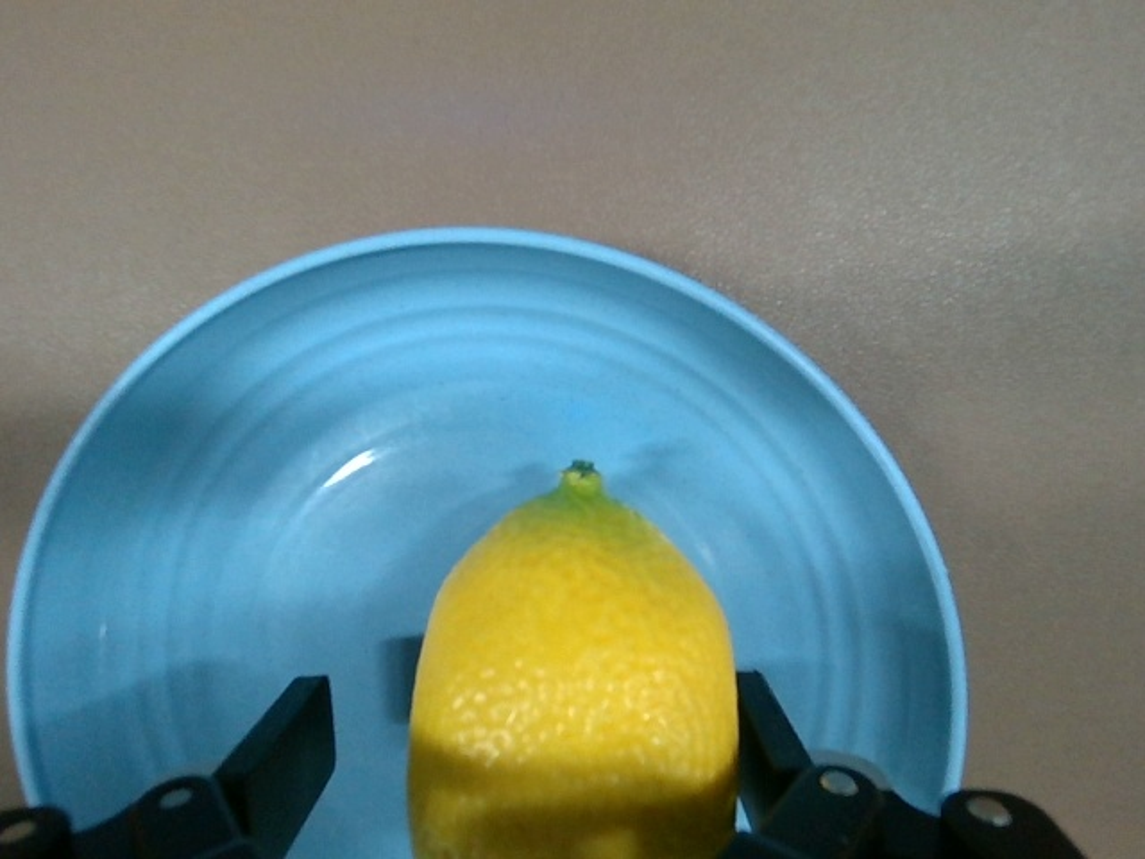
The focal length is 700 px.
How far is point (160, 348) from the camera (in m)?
0.135
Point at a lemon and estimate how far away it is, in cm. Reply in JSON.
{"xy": [573, 671], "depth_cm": 10.3}
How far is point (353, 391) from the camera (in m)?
0.150
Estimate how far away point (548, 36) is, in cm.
15.0
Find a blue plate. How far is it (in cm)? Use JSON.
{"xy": [197, 466], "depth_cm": 15.0}
